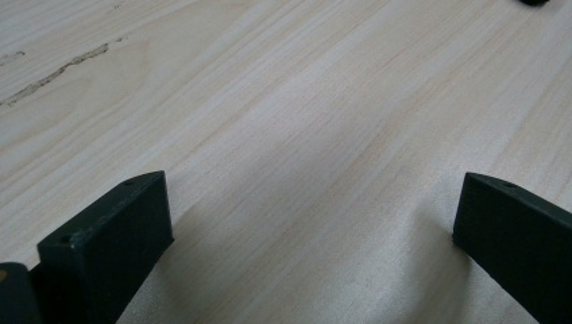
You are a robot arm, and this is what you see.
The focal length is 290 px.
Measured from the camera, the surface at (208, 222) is 0.100 m away.
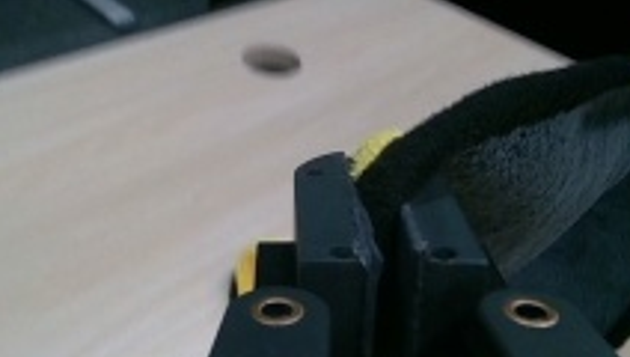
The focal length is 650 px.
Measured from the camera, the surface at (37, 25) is 1.931 m away.
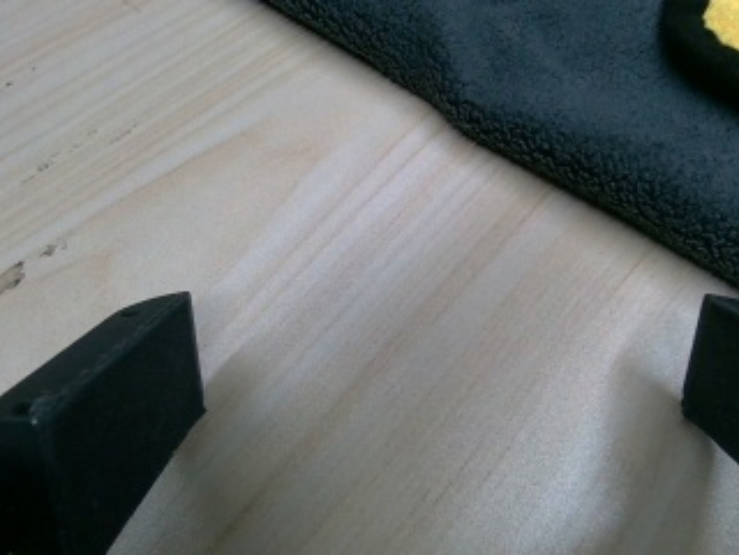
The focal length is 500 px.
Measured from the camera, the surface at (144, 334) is 0.071 m away.
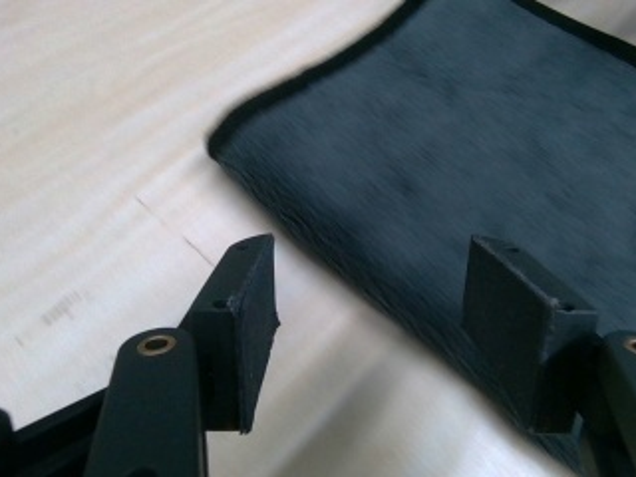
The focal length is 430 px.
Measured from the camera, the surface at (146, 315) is 0.141 m away.
